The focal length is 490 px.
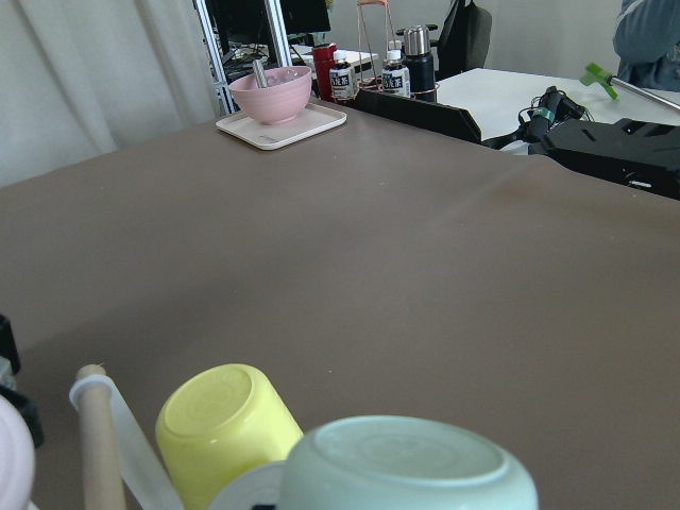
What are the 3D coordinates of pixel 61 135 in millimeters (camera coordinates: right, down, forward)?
(-942, -397, 1648)

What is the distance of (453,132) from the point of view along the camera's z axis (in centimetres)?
91.1

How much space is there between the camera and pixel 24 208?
971 millimetres

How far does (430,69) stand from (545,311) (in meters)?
0.830

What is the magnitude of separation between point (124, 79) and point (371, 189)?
1303mm

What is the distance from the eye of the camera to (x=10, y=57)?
58.86 inches

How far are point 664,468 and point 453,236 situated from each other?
0.343 meters

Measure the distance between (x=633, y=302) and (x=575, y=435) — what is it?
17.3 cm

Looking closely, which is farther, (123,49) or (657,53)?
(123,49)

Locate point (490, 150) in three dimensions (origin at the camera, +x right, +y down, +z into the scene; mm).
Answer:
(251, -174, 828)

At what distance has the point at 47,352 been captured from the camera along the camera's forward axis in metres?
0.559

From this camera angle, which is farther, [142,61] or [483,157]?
[142,61]

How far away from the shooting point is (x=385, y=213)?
70.6 centimetres

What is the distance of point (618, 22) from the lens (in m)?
1.266

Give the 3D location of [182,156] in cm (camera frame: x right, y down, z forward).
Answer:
(-35.1, -21.3, 108.4)

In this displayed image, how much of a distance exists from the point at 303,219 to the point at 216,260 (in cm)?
14.3

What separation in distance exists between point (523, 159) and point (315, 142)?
0.422 m

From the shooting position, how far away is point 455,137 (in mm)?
910

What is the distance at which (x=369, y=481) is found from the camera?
102 mm

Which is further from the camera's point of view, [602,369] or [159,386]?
[159,386]

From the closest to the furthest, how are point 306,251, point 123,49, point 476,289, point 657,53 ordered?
point 476,289 → point 306,251 → point 657,53 → point 123,49

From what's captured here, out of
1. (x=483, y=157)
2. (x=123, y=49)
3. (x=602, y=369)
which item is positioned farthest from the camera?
(x=123, y=49)

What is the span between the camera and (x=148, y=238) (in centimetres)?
76.6
